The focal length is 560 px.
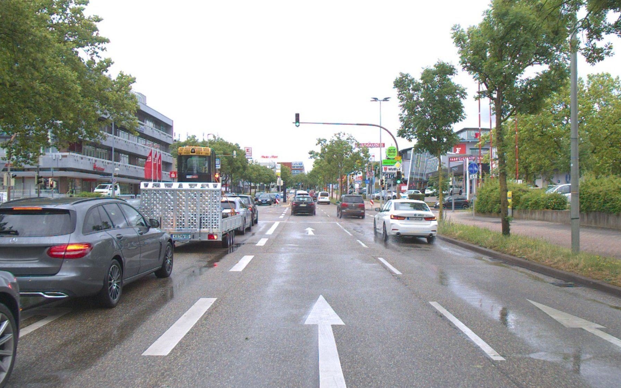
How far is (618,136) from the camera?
48.4 m

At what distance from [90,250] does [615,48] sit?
10621 millimetres

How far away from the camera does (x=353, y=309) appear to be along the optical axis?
7.68 m

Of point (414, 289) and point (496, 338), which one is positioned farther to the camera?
point (414, 289)

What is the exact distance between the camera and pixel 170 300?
27.5ft

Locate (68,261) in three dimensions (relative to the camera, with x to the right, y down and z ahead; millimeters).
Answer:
(-2921, 776, 6846)

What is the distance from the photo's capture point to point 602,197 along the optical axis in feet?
72.6

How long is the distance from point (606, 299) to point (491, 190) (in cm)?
2660

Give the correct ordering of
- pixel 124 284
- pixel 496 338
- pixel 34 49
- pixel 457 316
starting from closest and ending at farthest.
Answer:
pixel 496 338, pixel 457 316, pixel 124 284, pixel 34 49

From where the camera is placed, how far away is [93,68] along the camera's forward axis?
27.7m

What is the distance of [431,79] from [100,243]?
1903cm

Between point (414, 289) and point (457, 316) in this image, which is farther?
point (414, 289)

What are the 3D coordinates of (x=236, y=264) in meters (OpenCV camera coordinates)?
(-1.61, 1.49, 12.35)

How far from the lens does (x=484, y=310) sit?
7.69m

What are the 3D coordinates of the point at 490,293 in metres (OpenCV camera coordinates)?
(2.93, 1.55, 9.13)

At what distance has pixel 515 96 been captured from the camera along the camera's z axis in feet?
54.3

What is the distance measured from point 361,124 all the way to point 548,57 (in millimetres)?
20443

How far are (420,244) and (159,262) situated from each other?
10916 millimetres

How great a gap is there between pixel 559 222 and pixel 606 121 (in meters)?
23.9

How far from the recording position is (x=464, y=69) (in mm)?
16371

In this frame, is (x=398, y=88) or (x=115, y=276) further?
(x=398, y=88)

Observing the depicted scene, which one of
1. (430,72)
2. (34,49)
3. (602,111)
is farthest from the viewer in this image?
(602,111)

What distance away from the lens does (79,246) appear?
22.5ft
